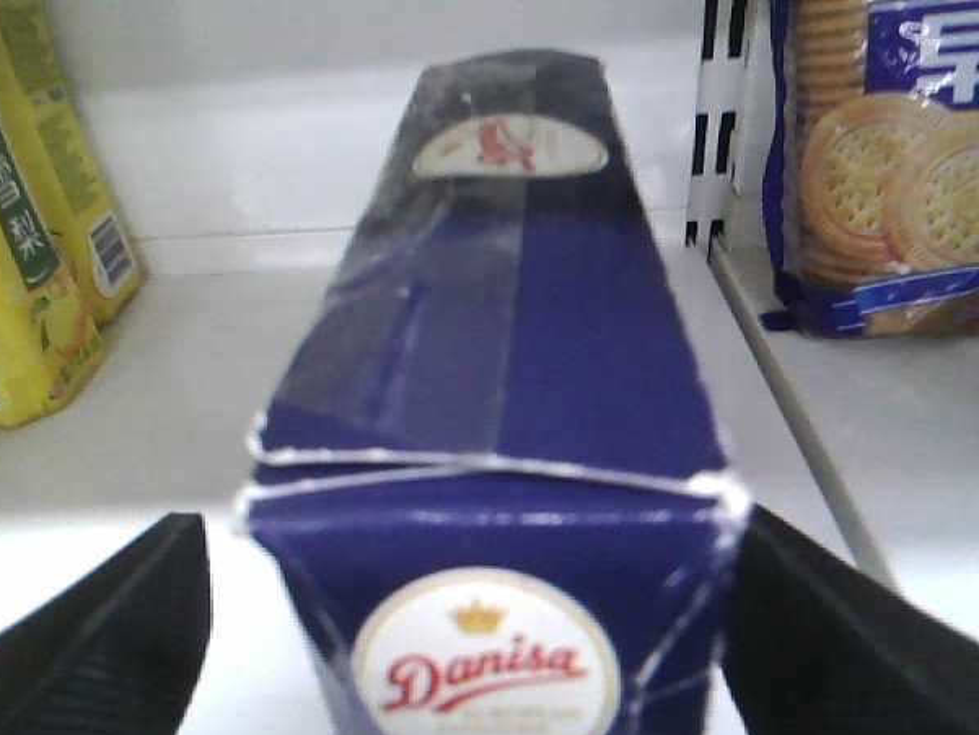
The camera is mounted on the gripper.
How far should the end effector advance along its axis to be level with the box seen at 8,246? [inches] Digits only. -> 6.9
How far should the end effector advance along its axis to be level with the blue cracker pack seen at 882,165? [inches] Digits only. -> 6.3
How far should the end effector advance along its axis to be level with the white divider seen at 785,404? [inches] Digits only. -> 5.7
How far to the side of the end effector does the box seen at 8,246 lie? [inches] Digits only. Use signs: + is left. -> 6.0
